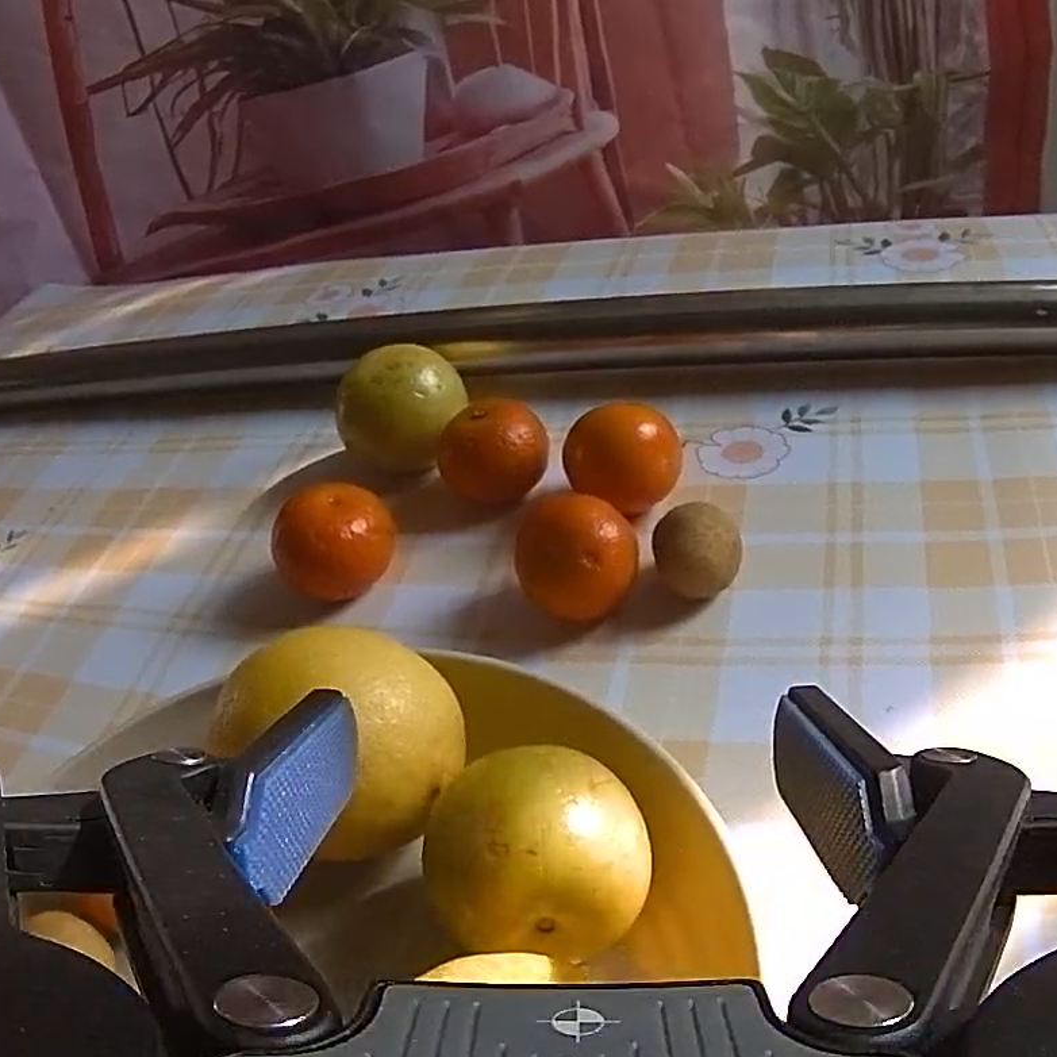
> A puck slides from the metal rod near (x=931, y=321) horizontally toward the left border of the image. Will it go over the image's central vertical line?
yes
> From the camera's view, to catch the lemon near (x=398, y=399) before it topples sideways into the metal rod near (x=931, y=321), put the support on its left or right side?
right
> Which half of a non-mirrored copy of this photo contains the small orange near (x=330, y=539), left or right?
left
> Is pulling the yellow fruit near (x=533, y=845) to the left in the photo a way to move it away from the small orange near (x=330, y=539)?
no
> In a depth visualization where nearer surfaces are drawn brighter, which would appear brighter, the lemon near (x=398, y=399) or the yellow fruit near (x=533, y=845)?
the yellow fruit
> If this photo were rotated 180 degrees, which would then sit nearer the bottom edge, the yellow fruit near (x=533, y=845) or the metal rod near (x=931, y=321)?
the metal rod
